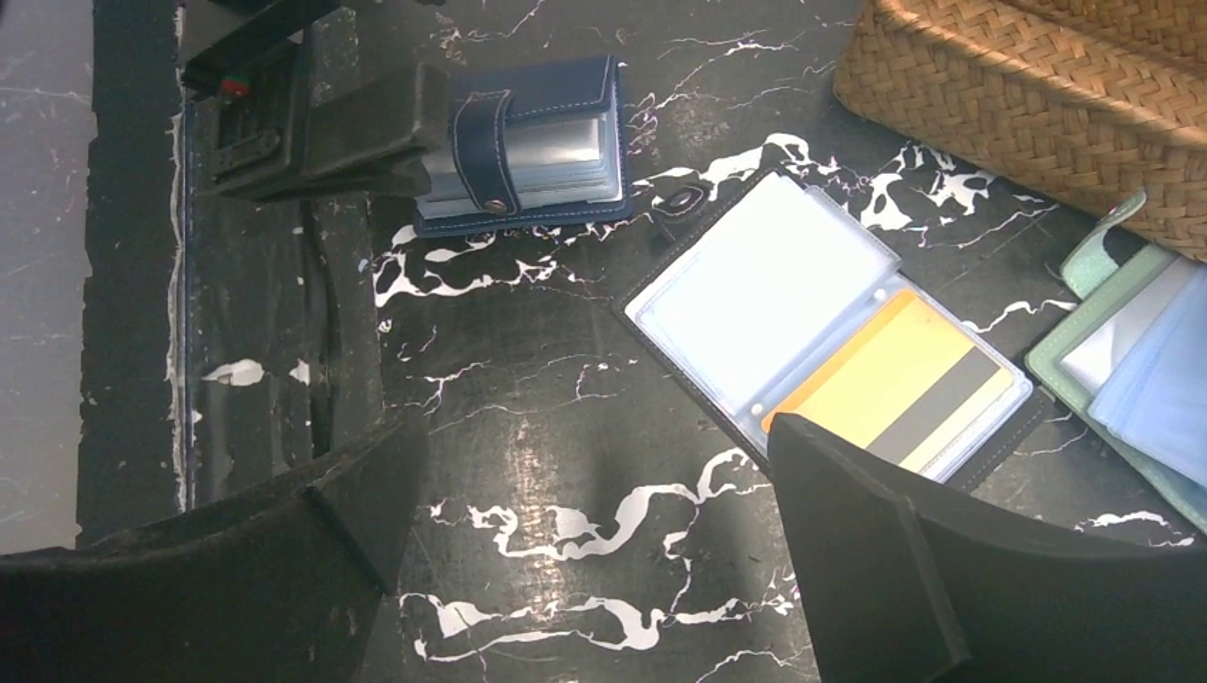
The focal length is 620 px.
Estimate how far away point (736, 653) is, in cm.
24.5
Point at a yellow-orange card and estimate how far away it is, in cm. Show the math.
Pixel: (903, 387)
Opposite edges: (839, 350), (937, 454)
Size in pixels = √((937 − 839)² + (454 − 350)²) = 143 px
Actual size ≈ 5.5 cm
Distance = focal length × actual size / size in pixels = 620 × 5.5 / 143 = 23.8 cm
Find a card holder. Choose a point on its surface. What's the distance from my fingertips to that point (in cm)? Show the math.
Where the fingertips would meet: at (596, 427), depth ≈ 14.9 cm
Card holder: at (551, 93), depth ≈ 25.4 cm
Forward = object depth − fingertip depth = 25.4 − 14.9 = 10.5 cm
Right of the fingertips ≈ -2.0 cm
Down from the fingertips ≈ -12.4 cm
Straight-line distance = √(forward² + right² + down²) = √(10.5² + (-2.0)² + (-12.4)²) = 16.4 cm
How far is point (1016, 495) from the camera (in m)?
0.24
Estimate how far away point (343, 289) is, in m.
0.30
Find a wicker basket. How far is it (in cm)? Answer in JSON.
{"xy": [1049, 86], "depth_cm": 21.5}
